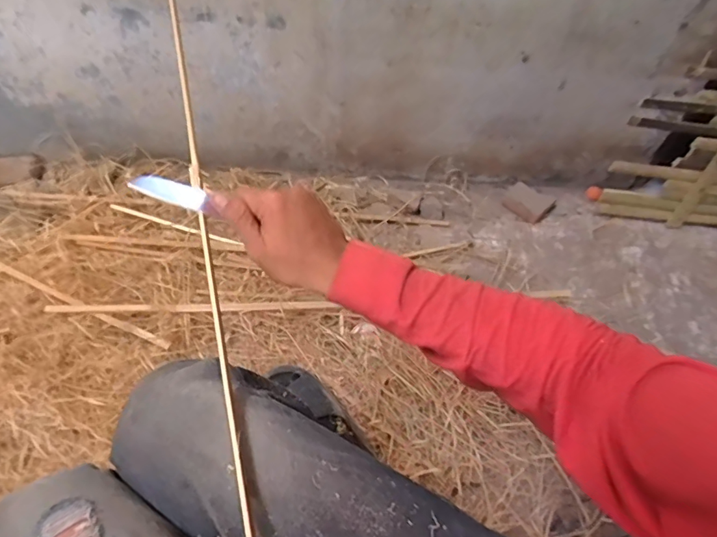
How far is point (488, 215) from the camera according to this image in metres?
1.187

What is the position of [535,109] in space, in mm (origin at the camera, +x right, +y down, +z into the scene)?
(389, -349, 1068)

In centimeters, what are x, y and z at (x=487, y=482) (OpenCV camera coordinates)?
(22.2, 36.9, 82.3)

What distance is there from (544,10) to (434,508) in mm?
860

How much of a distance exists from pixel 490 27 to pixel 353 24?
259 mm

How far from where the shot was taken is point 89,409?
846 millimetres

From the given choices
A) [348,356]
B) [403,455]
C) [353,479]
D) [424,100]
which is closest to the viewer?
[353,479]

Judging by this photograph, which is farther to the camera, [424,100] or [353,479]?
[424,100]

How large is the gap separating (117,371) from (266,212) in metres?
0.655

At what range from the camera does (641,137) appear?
1.107 m

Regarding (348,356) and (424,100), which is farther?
(424,100)

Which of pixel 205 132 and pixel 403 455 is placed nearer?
pixel 403 455

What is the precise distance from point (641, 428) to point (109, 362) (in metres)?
0.865

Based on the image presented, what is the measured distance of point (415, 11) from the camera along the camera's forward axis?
0.904m

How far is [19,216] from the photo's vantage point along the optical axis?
1.014m

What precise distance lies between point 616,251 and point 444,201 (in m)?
0.421

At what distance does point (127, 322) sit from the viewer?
3.004ft

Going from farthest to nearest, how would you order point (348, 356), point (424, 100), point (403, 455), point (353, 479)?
point (424, 100), point (348, 356), point (403, 455), point (353, 479)

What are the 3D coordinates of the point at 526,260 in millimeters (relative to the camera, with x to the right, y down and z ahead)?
(386, -19, 1111)

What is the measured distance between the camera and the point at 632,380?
373 mm

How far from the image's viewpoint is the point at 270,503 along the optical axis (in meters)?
0.363

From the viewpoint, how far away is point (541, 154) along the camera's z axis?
3.851 feet

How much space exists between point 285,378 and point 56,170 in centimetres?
80.1
